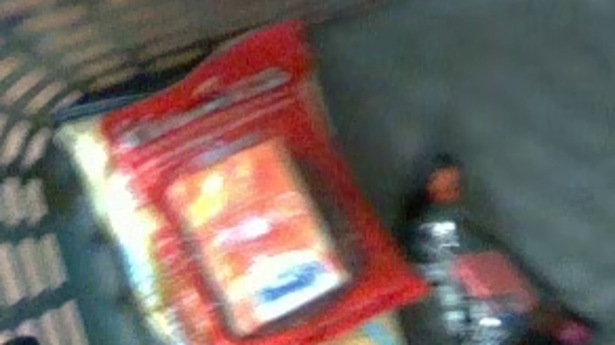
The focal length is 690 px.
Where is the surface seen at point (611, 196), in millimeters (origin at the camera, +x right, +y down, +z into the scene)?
(185, 15, 398)

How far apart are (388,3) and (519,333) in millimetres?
198

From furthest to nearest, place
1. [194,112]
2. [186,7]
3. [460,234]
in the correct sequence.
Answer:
[460,234] → [194,112] → [186,7]

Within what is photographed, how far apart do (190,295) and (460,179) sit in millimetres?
162

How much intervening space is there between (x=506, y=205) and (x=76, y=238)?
9.34 inches

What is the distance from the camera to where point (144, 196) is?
1.151ft

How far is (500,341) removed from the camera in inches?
14.53

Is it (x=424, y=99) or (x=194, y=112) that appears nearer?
(x=194, y=112)

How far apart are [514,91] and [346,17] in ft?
0.36

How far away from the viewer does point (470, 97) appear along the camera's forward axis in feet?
1.30

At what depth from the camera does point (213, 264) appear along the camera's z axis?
34.4cm

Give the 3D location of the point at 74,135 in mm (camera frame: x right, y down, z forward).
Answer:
(-117, -20, 366)

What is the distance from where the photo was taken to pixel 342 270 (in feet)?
1.13

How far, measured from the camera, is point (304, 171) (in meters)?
0.35

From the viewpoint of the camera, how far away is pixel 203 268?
34.5cm

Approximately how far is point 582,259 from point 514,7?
6.19 inches

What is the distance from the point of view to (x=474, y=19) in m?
0.40

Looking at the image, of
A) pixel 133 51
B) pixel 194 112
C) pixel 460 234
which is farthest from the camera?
pixel 460 234

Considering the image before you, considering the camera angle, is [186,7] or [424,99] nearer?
[186,7]

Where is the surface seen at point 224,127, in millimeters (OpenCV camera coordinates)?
(-41, -23, 352)

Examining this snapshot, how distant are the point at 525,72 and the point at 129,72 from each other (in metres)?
0.22

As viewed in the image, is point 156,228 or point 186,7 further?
point 156,228

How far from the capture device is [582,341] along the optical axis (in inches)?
14.73
